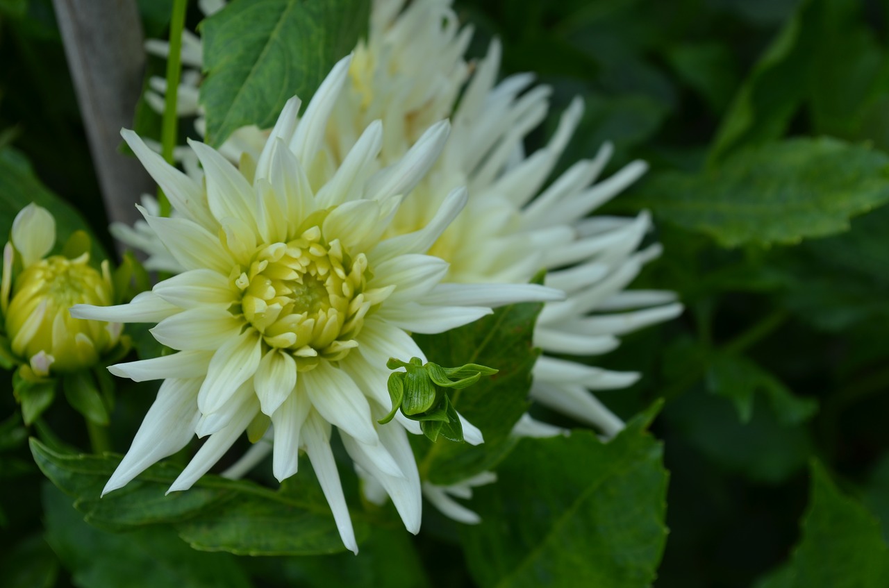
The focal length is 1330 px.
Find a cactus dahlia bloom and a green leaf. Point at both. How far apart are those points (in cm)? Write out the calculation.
Cactus dahlia bloom: pixel (295, 307), depth ≈ 40.0 cm
Green leaf: pixel (202, 505), depth ≈ 41.4 cm
Gap across the image ≈ 6.9 cm
Depth gap = 41.4 - 40.0 = 1.4 cm
Total distance = √(gap across the image² + depth gap²) = √(6.9² + 1.4²) = 7.0 cm
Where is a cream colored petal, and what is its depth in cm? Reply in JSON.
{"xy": [328, 477], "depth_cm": 39.4}
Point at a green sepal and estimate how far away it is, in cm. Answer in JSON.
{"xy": [32, 394], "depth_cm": 41.3}
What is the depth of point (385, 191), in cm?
39.9
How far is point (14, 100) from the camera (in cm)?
58.3
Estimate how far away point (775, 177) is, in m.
0.60
